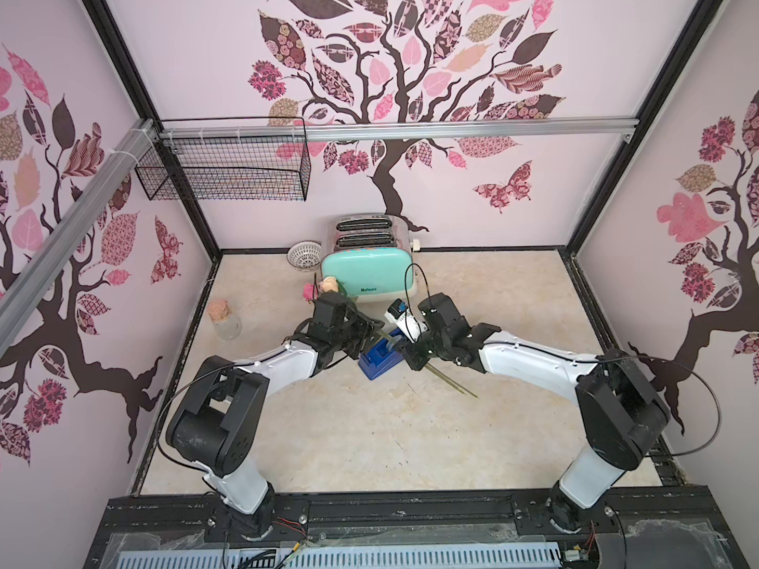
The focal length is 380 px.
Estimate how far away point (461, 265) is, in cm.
120.4
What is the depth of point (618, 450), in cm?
47.0
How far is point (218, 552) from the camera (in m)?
0.723
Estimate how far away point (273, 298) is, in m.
1.112
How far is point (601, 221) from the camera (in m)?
1.153
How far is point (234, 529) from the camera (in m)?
0.687
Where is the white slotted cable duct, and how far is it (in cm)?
(528, 554), 72.0 cm
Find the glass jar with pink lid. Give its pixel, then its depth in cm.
(227, 326), 98.4 cm
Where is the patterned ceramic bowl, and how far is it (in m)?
(305, 254), 1.189 m
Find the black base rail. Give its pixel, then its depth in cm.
(669, 534), 73.7 cm
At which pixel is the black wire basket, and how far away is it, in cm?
(169, 169), 98.0 cm
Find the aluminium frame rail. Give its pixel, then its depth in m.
(4, 345), 0.530 m
